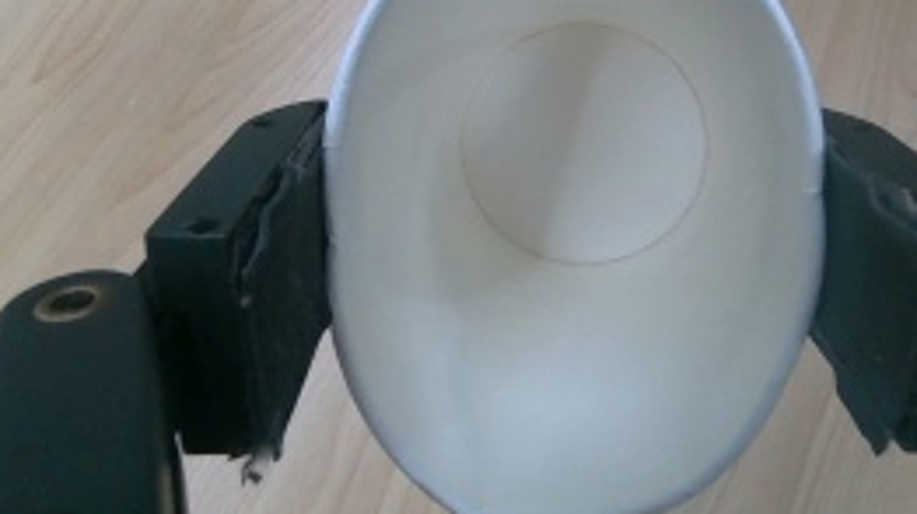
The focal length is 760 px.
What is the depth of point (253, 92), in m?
0.277
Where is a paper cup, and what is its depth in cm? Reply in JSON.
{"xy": [572, 141], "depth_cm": 11.6}
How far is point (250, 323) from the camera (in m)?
0.072
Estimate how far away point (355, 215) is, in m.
0.099
